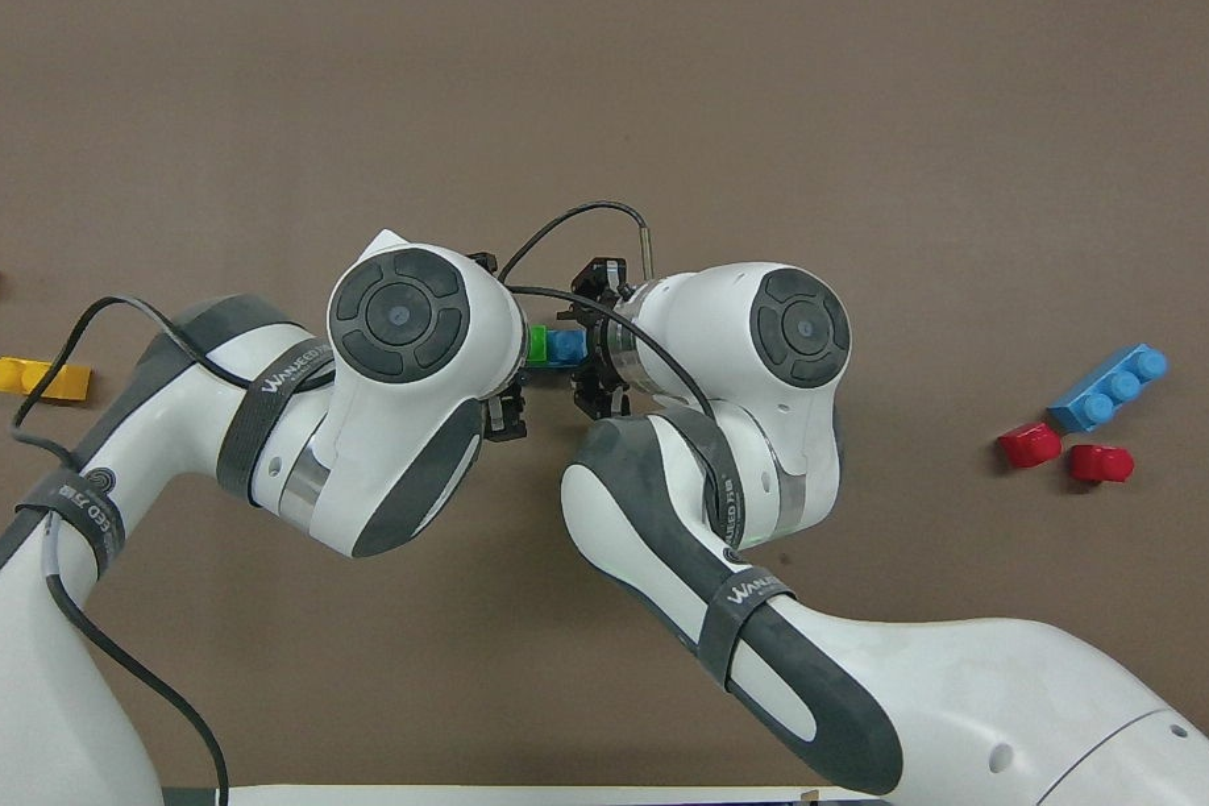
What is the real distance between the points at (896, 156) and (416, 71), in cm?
47.7
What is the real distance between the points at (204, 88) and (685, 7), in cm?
47.9
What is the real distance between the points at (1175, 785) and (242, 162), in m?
0.854
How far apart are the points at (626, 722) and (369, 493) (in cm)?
45.9
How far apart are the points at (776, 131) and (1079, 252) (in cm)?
31.4
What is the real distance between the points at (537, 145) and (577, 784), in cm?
59.5
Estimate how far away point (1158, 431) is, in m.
0.847
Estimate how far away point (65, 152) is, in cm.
88.1
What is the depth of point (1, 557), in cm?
40.0
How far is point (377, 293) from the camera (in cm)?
44.6
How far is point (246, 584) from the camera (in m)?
0.831
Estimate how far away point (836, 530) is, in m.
0.838
